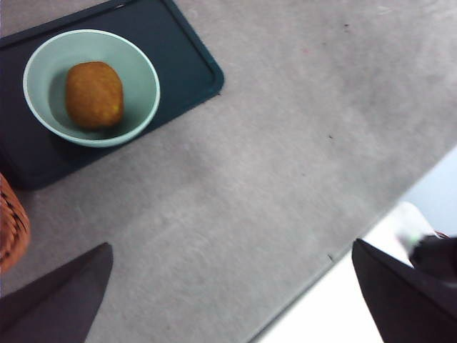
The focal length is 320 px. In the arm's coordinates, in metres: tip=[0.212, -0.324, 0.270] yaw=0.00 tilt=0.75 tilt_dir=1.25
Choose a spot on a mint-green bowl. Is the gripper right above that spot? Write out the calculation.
Mint-green bowl: at (143, 79)
Where the gripper would land: (169, 274)
Offset right in the image ≈ -0.046 m
Offset up in the image ≈ 0.199 m
Image right, in the arm's axes = (cos(yaw), sin(yaw)) = (cos(0.00), sin(0.00)) = (1.000, 0.000)
Image up, in the arm's axes = (-sin(yaw), cos(yaw)) = (0.000, 1.000)
Move = offset right × image right + offset up × image up = -0.046 × (1.000, 0.000) + 0.199 × (0.000, 1.000) = (-0.046, 0.199) m
New position = tip + move = (0.212, -0.324) + (-0.046, 0.199) = (0.166, -0.125) m
Distance to move = √((-0.046)² + 0.199²) = 0.204 m
Lined up (within 0.02 m)? 0.204 ≥ 0.02, so no
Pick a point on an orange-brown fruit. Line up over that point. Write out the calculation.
Orange-brown fruit: at (93, 93)
Where the gripper would land: (169, 274)
Offset right in the image ≈ -0.091 m
Offset up in the image ≈ 0.168 m
Image right, in the arm's axes = (cos(yaw), sin(yaw)) = (cos(0.00), sin(0.00)) = (1.000, 0.000)
Image up, in the arm's axes = (-sin(yaw), cos(yaw)) = (0.000, 1.000)
Move = offset right × image right + offset up × image up = -0.091 × (1.000, 0.000) + 0.168 × (0.000, 1.000) = (-0.091, 0.168) m
New position = tip + move = (0.212, -0.324) + (-0.091, 0.168) = (0.121, -0.156) m
Distance to move = √((-0.091)² + 0.168²) = 0.191 m
Lined up before moving (within 0.02 m)? 0.191 ≥ 0.02, so no
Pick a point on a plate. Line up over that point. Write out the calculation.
Plate: at (181, 50)
Where the gripper would land: (169, 274)
Offset right in the image ≈ -0.004 m
Offset up in the image ≈ 0.276 m
Image right, in the arm's axes = (cos(yaw), sin(yaw)) = (cos(0.00), sin(0.00)) = (1.000, 0.000)
Image up, in the arm's axes = (-sin(yaw), cos(yaw)) = (0.000, 1.000)
Move = offset right × image right + offset up × image up = -0.004 × (1.000, 0.000) + 0.276 × (0.000, 1.000) = (-0.004, 0.276) m
New position = tip + move = (0.212, -0.324) + (-0.004, 0.276) = (0.208, -0.048) m
Distance to move = √((-0.004)² + 0.276²) = 0.276 m
Lined up before moving (within 0.02 m)? 0.276 ≥ 0.02, so no
